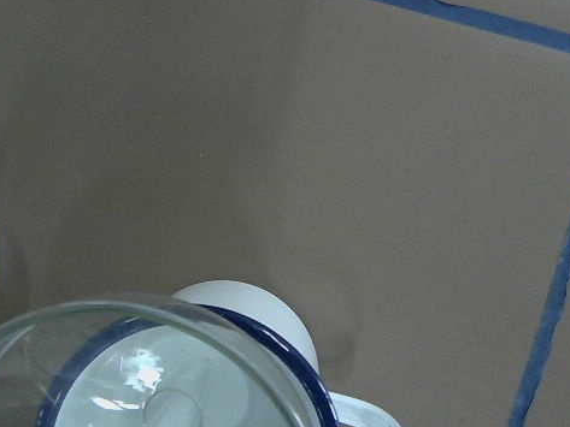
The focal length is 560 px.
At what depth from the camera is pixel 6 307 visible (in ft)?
0.985

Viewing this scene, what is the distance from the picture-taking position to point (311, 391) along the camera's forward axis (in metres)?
0.191

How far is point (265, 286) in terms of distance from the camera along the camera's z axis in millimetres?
294

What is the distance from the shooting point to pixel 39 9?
0.293 metres

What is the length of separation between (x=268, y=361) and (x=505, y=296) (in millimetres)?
155

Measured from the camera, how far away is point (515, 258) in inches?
11.41

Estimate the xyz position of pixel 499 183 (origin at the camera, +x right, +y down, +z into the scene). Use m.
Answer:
(0.110, -0.016, 0.289)

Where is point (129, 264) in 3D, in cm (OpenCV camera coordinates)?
(-8.2, 2.7, 29.6)

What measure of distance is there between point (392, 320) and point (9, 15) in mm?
259

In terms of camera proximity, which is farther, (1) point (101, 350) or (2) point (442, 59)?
(2) point (442, 59)

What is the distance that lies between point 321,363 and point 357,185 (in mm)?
95

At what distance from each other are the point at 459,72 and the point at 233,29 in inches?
4.69

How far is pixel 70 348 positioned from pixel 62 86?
0.151 meters

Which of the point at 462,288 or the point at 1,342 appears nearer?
the point at 1,342

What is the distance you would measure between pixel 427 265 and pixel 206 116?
0.138 meters

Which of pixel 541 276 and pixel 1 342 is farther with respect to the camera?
pixel 541 276

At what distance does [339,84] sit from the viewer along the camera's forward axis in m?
0.289

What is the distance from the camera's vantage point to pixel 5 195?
0.975 ft

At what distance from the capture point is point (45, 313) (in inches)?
8.04

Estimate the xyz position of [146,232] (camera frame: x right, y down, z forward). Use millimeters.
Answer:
(-73, 10, 295)

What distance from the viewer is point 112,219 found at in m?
0.295
